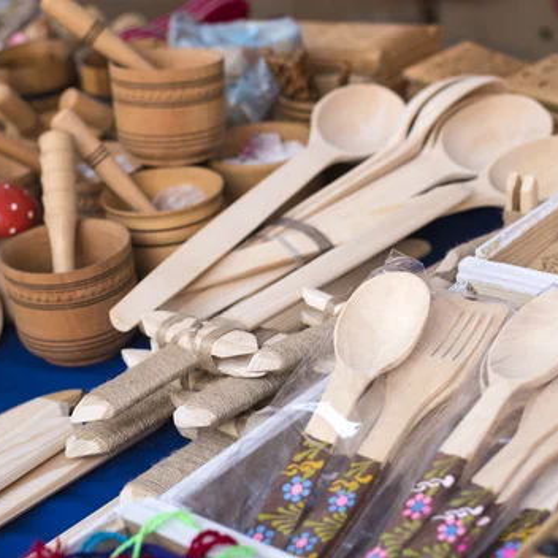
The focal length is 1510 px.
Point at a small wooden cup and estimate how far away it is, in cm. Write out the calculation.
Position in the image: (72, 294)
Opposite edges: (57, 365), (84, 219)
Apparent span = sqrt((84 - 57)**2 + (365 - 219)**2) = 148 px
True span ~ 10.0 cm
Depth = focal length * true span / apparent span = 1510 * 10.0 / 148 = 102.0 cm
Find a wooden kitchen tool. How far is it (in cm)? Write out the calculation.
Position in the image: (327, 145)
Opposite edges: (114, 325), (393, 94)
Apparent span = sqrt((393 - 114)**2 + (325 - 94)**2) = 362 px
True span ~ 27.1 cm
Depth = focal length * true span / apparent span = 1510 * 27.1 / 362 = 113.0 cm
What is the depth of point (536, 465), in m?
0.752
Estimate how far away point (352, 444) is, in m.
0.787
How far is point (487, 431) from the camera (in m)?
0.768
